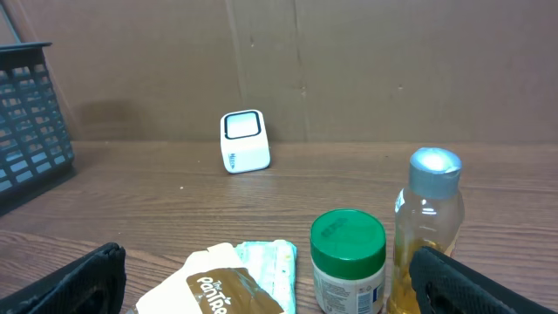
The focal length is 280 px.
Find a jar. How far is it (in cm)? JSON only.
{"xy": [347, 232], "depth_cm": 24.6}
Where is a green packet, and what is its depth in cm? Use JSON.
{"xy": [268, 257], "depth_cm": 30.3}
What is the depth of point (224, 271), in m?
0.27
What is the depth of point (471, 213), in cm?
36.6
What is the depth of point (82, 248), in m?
0.40
